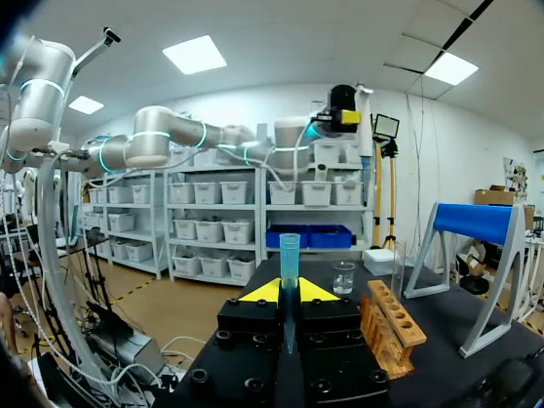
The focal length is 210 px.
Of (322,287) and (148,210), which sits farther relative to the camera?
(148,210)

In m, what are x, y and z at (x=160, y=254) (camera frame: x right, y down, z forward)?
(-1.530, 0.669, 2.448)

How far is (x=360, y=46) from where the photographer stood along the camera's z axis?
1547 mm

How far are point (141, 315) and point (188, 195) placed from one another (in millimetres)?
1402

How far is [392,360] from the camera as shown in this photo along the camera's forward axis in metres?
0.22

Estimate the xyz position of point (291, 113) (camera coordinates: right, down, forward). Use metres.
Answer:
(0.245, -1.189, 2.524)

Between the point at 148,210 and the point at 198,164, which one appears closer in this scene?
the point at 198,164

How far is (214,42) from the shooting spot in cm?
162.0

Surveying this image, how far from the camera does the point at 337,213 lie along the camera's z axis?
96.68 inches

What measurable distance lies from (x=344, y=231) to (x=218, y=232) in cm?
136.6

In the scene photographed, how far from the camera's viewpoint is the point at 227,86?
2.60 metres

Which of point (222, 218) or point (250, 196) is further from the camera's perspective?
point (222, 218)

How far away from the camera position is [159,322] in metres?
1.36

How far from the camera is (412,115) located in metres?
2.24

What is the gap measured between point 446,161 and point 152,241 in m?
4.25

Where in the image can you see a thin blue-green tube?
(290, 256)

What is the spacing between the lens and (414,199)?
2.27m

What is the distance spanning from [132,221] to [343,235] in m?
3.07
